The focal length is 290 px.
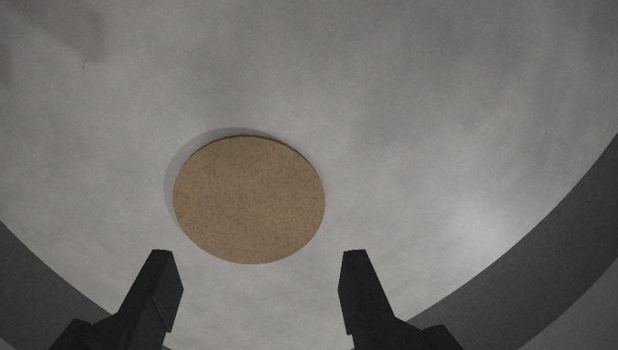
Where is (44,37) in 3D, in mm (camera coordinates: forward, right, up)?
(114, -164, 84)

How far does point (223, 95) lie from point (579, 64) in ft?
0.95

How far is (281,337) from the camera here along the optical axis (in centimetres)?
26.9

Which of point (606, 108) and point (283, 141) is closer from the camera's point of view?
point (283, 141)

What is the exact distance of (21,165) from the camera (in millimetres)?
149

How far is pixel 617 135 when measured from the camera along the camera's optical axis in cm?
131.8

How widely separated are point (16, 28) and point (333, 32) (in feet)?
0.69

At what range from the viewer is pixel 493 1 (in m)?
0.14

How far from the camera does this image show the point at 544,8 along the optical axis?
144mm

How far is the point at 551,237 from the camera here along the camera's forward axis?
163.7 centimetres

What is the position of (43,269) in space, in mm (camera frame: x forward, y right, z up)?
(1230, -1638, -628)

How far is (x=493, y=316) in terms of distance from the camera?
79.55 inches

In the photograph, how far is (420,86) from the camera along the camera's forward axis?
0.16 m

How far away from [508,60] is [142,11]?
0.23 m

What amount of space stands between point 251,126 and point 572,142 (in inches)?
11.59

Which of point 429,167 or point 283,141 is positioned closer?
point 283,141
